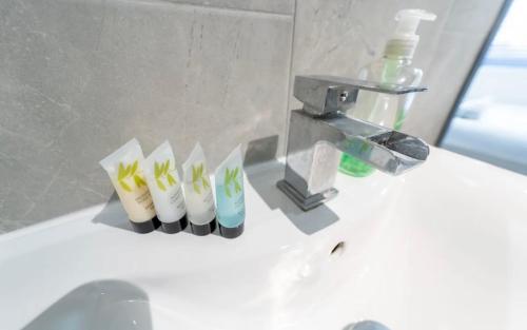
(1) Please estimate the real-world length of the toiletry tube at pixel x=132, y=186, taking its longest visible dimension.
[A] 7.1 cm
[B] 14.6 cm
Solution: A
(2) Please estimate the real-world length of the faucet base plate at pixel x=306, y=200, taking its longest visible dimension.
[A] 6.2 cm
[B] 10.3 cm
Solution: A
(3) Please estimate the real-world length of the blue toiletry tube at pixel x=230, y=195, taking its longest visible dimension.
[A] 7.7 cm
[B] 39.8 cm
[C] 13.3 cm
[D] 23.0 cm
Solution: A
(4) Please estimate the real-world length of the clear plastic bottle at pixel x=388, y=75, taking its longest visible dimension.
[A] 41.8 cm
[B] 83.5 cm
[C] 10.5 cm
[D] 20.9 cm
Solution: D
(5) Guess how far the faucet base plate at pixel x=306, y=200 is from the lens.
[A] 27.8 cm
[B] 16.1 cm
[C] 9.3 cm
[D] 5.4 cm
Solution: A
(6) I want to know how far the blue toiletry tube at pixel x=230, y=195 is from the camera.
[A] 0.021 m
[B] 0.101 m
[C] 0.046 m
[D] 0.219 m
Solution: D
